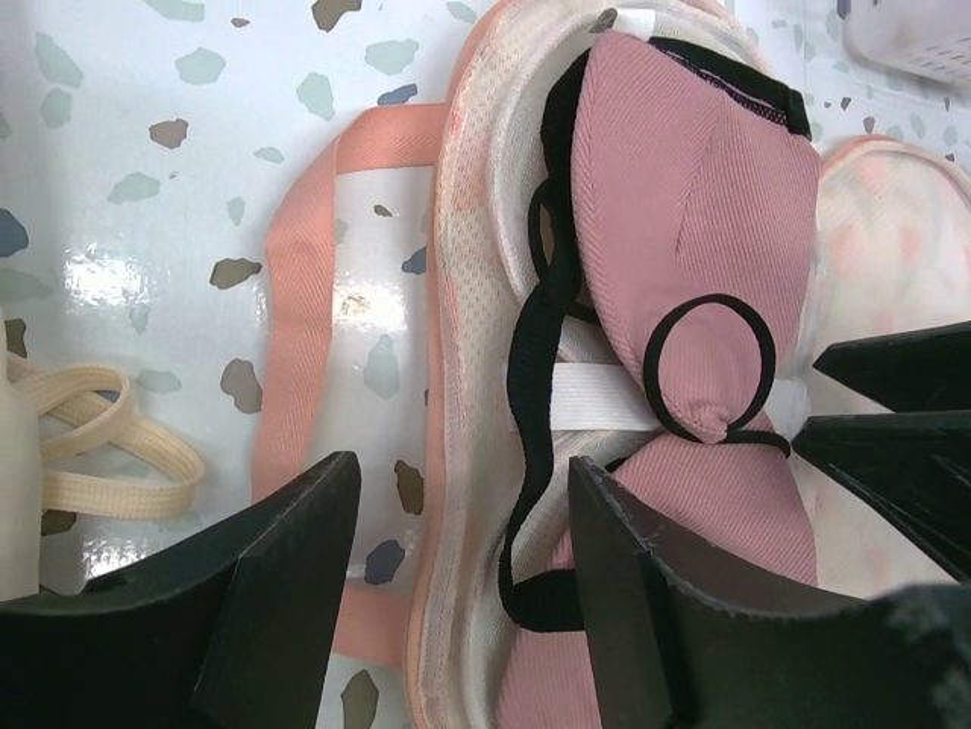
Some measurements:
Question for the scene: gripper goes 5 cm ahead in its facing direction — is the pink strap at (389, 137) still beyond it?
yes

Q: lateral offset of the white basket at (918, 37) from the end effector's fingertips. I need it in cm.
Probably 21.2 cm right.

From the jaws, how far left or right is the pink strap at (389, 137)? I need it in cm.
From here, 2.7 cm left.

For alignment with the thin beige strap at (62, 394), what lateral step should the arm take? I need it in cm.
10.5 cm left, roughly.

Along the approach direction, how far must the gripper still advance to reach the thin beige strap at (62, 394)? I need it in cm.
The thin beige strap at (62, 394): 1.7 cm.

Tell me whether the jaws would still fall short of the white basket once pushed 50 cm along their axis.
no

